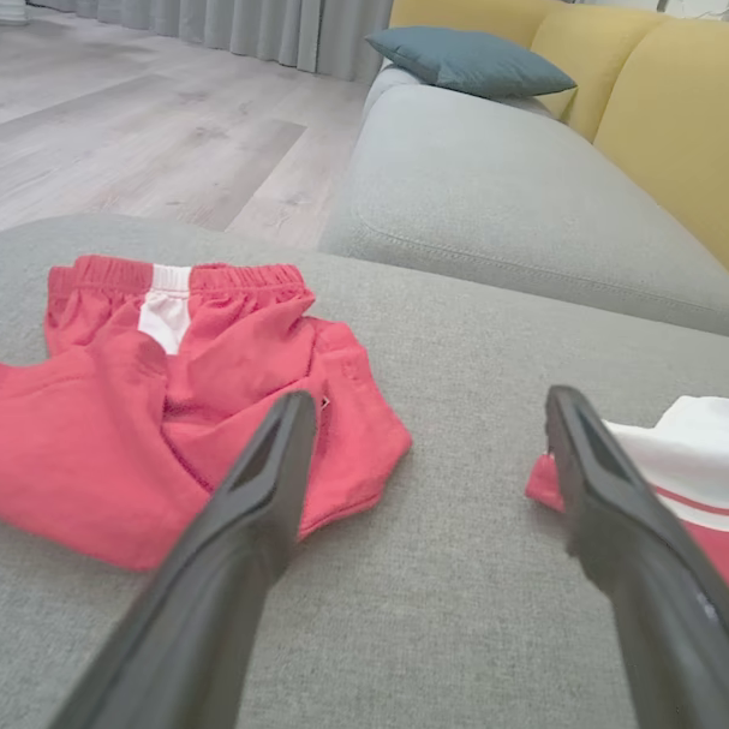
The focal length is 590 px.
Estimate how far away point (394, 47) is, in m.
1.692
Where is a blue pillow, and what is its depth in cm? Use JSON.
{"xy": [468, 61], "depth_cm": 160.0}
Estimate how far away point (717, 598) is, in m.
0.063
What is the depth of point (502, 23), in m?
2.572
